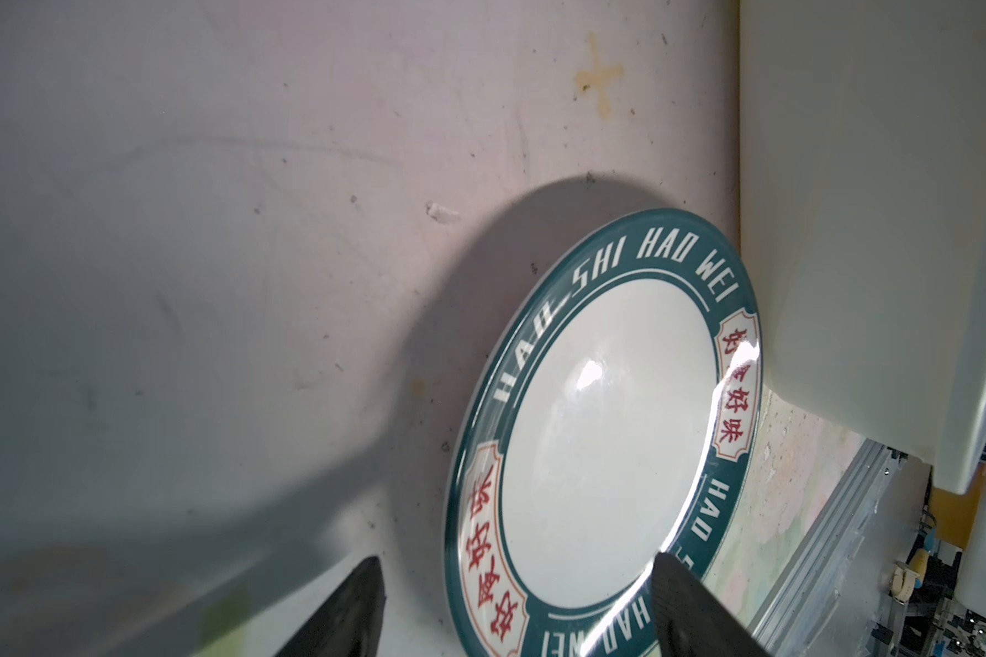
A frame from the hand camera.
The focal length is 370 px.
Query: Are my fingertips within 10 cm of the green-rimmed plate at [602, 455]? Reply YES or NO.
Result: YES.
